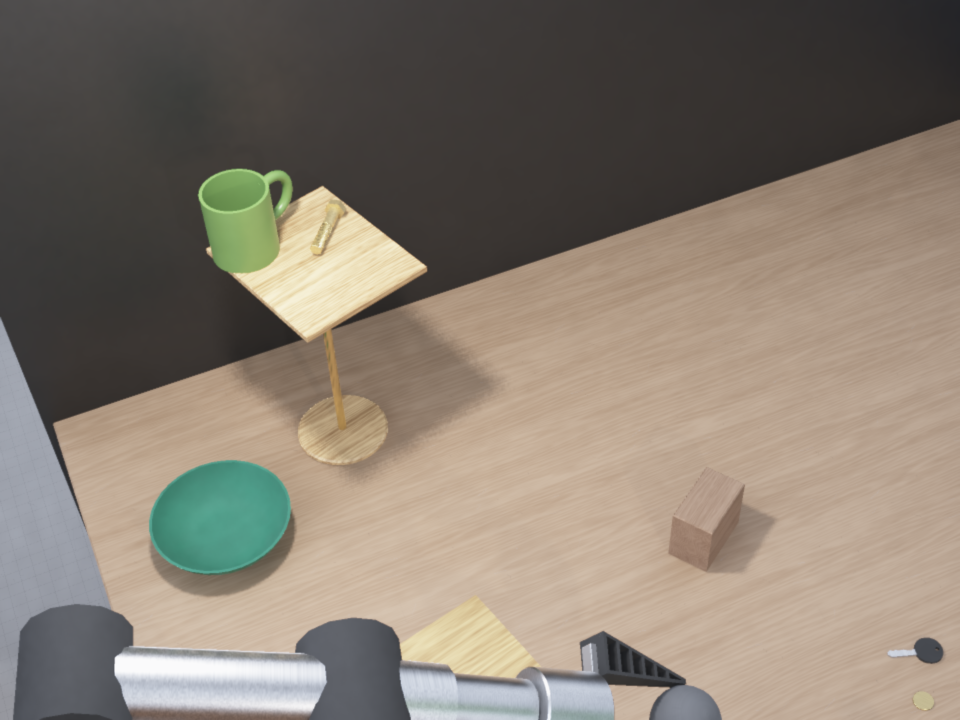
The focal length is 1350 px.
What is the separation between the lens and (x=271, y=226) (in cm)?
132.4

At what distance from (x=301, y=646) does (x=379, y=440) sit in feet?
1.831

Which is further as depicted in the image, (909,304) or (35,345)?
(909,304)

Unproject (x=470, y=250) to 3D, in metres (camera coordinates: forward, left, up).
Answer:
(1.668, 0.012, 0.135)

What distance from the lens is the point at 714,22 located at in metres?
1.590

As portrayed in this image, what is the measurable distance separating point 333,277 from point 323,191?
0.444 ft

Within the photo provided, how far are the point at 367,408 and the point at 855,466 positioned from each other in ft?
1.800

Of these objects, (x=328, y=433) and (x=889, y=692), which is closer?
(x=889, y=692)

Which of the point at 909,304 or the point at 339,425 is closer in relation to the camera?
the point at 339,425

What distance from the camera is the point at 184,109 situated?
136.4 centimetres

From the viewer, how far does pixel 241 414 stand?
1565mm

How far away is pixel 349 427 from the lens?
1.535 metres

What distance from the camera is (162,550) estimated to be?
139.4cm

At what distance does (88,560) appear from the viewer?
257.1 centimetres

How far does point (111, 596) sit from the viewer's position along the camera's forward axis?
1396mm

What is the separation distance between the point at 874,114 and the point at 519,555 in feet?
2.728

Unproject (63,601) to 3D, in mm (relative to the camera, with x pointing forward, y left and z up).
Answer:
(2509, 772, -447)
